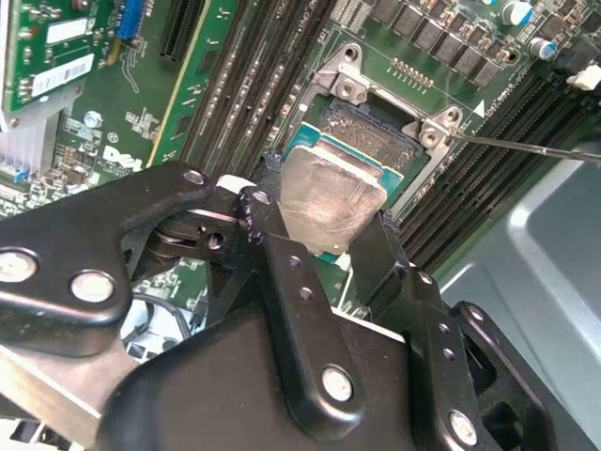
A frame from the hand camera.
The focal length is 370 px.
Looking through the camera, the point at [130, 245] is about 3 inches away.
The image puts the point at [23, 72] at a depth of 4 inches.
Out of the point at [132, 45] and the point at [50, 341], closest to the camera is the point at [50, 341].
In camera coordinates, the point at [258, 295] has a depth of 3 inches.
